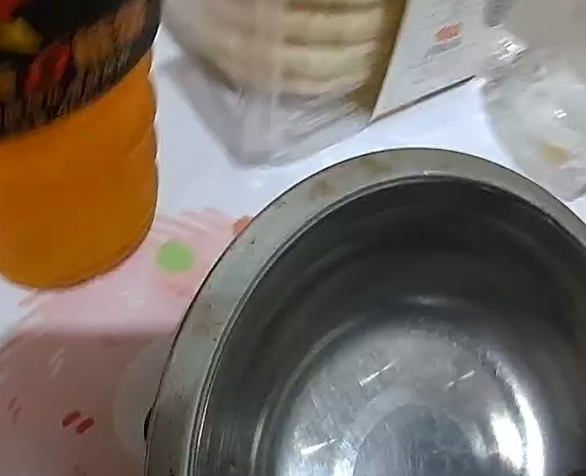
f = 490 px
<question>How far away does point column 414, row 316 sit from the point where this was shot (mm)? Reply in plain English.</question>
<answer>It's 165mm away.</answer>
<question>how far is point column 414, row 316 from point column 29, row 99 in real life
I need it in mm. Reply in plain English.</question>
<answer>About 136mm.</answer>
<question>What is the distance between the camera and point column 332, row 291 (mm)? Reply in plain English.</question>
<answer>It's roughly 146mm from the lens.</answer>
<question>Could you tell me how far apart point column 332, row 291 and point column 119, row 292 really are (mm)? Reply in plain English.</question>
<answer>I'd say 68mm.</answer>
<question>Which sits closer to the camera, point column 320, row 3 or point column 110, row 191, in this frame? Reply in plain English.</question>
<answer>The closer one is point column 110, row 191.</answer>
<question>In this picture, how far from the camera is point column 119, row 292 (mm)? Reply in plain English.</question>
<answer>Roughly 151mm.</answer>
